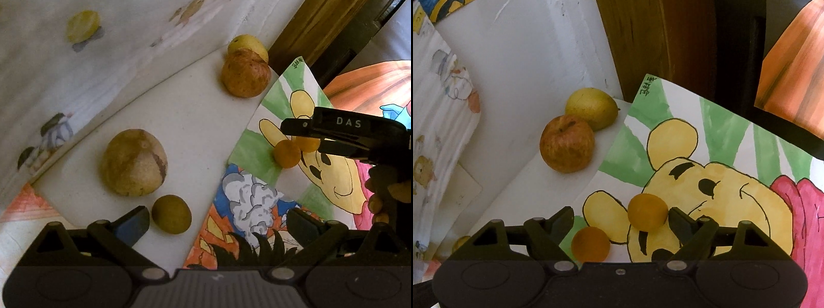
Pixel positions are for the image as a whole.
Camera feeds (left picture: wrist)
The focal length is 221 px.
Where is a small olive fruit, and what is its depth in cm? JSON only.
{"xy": [172, 213], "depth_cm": 14.5}
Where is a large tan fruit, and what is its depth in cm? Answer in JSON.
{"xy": [133, 161], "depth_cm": 13.4}
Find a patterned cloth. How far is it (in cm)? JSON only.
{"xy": [68, 24], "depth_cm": 5.7}
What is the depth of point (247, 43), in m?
0.288
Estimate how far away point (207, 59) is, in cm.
29.7
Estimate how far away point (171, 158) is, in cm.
19.1
